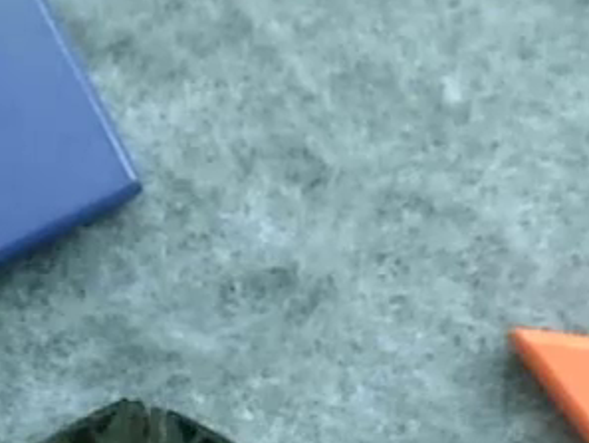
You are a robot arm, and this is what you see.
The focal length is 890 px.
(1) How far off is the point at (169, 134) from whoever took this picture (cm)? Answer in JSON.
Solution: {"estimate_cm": 13.2}
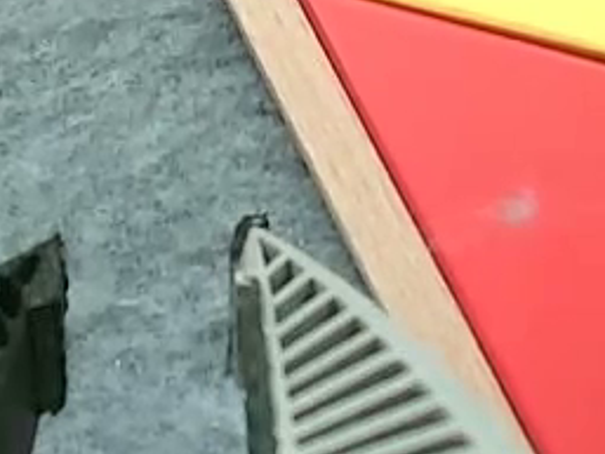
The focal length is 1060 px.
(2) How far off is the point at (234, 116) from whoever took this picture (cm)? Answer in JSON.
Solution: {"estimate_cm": 18.2}
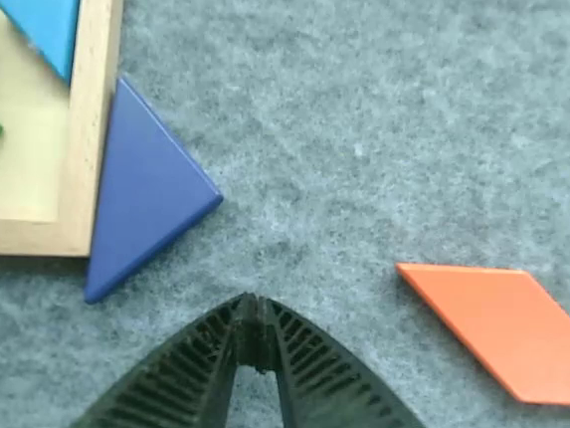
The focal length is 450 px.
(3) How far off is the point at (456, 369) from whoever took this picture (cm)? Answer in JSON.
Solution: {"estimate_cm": 13.0}
